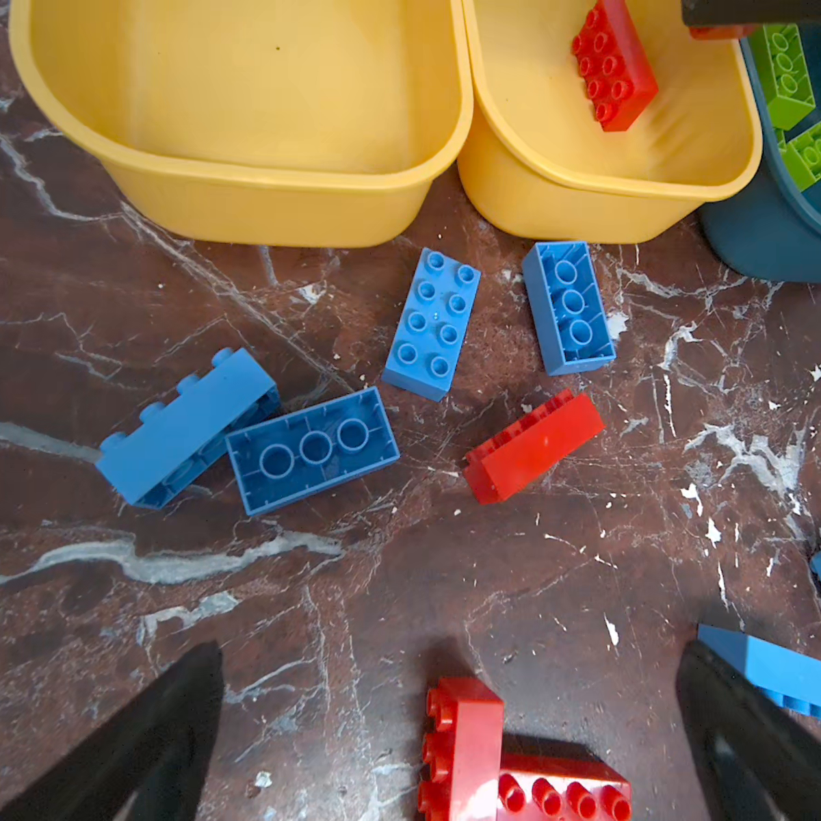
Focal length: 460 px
Tapping the red lego at (549,434) on its right side as the camera sees it: will that move the red lego at (549,434) away from the on-edge blue lego at (157,460)? Answer in JSON.
=> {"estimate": "no"}
If this photo were rotated 90 degrees counterclockwise, would the on-edge blue lego at (157,460) end up nearer the bottom or top? Answer in JSON.
=> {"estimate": "bottom"}
